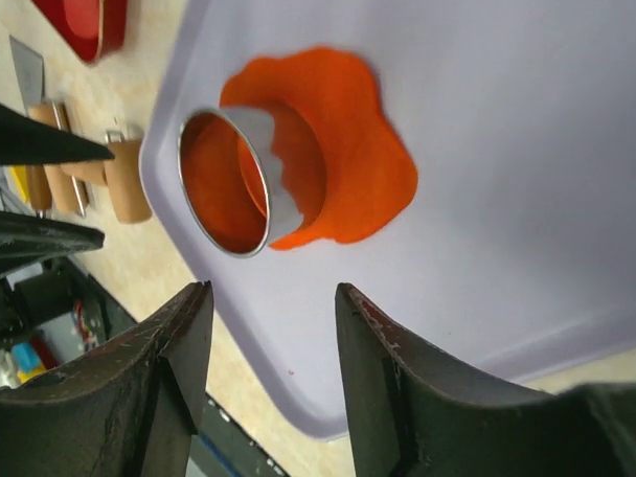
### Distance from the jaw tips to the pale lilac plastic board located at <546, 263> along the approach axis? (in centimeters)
Approximately 0.9 cm.

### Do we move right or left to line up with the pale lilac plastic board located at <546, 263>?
Right.

